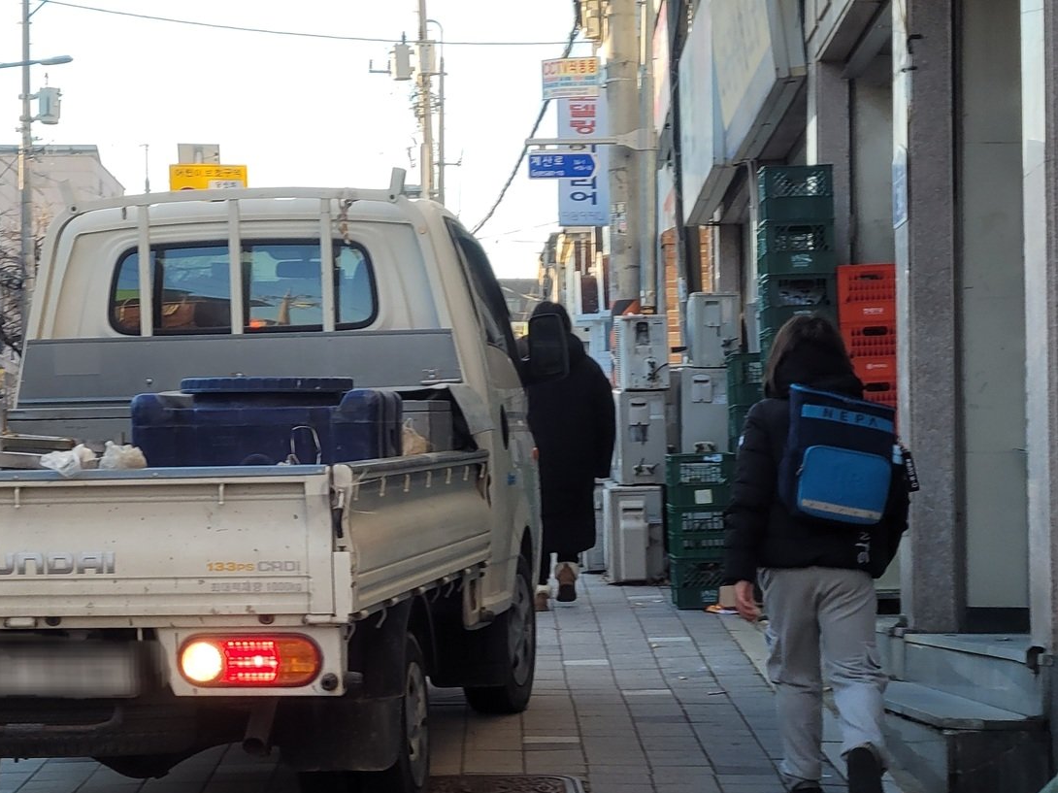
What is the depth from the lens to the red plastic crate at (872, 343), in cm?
1106.2
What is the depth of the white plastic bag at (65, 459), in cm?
564.5
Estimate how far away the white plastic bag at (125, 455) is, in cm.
578.9
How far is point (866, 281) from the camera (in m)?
11.02
